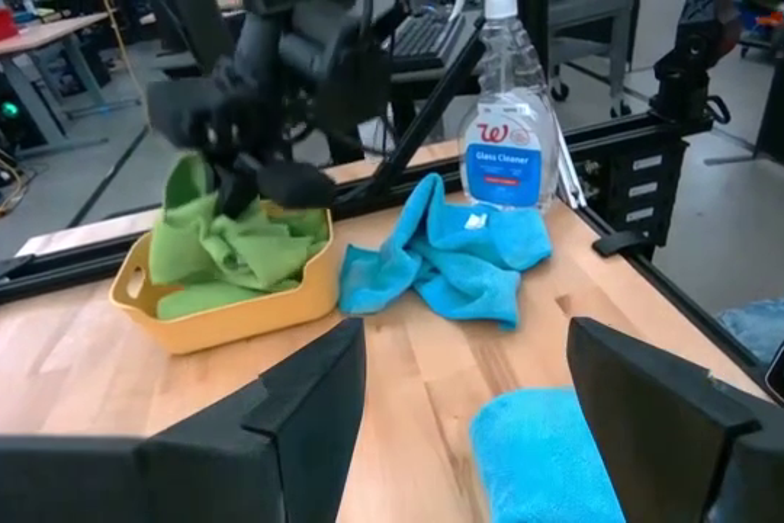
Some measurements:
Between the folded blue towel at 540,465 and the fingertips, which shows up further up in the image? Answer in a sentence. The fingertips are further up in the image.
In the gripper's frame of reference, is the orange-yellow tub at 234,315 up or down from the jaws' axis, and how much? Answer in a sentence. The up/down offset of the orange-yellow tub at 234,315 from the tool axis, in gripper coordinates, is 0.132 meters down.
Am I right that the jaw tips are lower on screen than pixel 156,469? No.
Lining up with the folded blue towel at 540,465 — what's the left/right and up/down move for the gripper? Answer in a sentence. The in-plane displacement between the gripper axis and the folded blue towel at 540,465 amounts to 0.056 meters to the right and 0.148 meters down.
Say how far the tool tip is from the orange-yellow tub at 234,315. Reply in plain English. Straight-line range from the fingertips to the orange-yellow tub at 234,315: 0.366 meters.
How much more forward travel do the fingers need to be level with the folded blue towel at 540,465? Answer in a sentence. The fingertips would draw level with the folded blue towel at 540,465 after a forward move of 0.122 meters.
